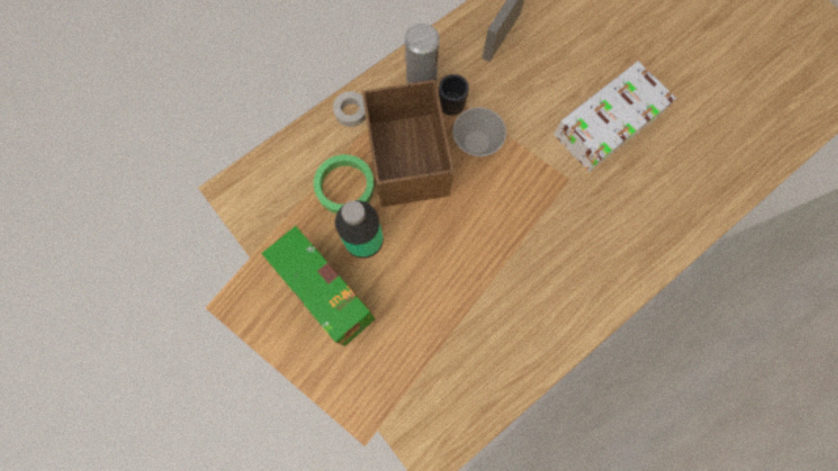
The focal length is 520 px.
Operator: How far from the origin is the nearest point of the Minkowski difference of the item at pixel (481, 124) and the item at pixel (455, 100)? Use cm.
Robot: 1.7 cm
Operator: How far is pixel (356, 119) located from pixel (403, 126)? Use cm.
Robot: 8.1 cm
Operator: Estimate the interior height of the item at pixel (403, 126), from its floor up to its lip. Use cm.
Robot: 10.3 cm
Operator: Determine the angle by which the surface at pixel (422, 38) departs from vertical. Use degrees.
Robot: 90°
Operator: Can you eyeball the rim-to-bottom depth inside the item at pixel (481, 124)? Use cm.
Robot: 4.0 cm
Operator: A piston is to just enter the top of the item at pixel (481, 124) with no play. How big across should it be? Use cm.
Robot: 8.2 cm
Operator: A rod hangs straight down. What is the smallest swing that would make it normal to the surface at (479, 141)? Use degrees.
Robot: 1°
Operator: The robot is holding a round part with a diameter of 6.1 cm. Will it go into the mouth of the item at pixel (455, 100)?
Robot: no
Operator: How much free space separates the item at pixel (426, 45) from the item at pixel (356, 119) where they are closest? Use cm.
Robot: 7.8 cm
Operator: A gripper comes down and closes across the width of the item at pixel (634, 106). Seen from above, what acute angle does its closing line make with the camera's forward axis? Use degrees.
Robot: 39°
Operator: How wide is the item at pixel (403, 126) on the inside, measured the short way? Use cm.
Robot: 10.6 cm
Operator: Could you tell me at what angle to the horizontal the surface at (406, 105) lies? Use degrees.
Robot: 90°
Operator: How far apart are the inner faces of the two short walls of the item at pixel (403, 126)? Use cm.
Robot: 14.6 cm
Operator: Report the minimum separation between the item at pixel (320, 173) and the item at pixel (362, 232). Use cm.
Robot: 1.6 cm
